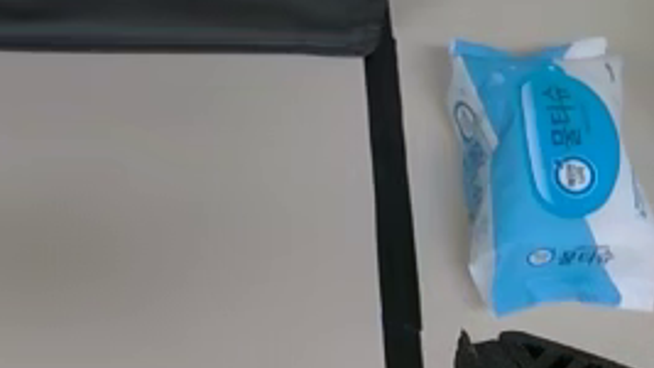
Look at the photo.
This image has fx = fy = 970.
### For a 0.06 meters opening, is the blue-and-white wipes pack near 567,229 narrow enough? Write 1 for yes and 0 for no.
0

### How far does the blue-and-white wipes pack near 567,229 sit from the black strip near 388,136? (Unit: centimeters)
~11.5 centimeters

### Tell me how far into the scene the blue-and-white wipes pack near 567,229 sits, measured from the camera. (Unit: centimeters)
~44.1 centimeters

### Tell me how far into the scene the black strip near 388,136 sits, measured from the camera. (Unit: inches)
~20.3 inches

